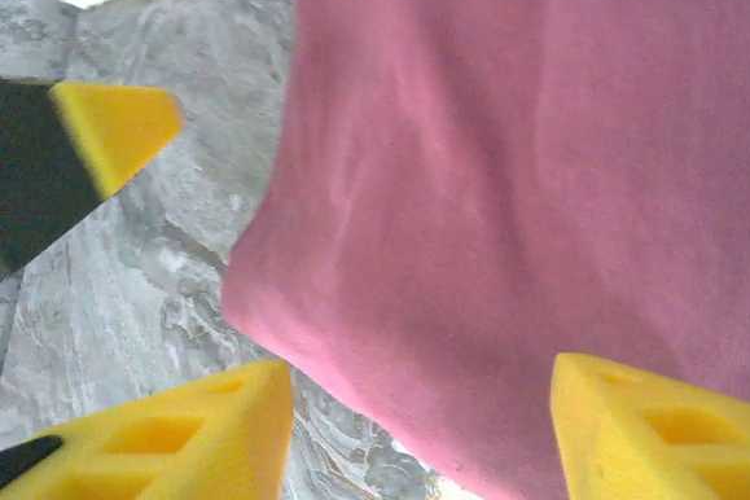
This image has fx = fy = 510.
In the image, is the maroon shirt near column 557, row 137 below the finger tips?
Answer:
No.
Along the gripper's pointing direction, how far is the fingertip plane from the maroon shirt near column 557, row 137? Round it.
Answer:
Around 0.10 m forward.
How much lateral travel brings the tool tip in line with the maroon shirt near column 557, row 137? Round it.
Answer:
It comes to 0.05 m to the right.
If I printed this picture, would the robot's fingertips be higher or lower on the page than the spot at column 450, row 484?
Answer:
The robot's fingertips are higher in the picture.
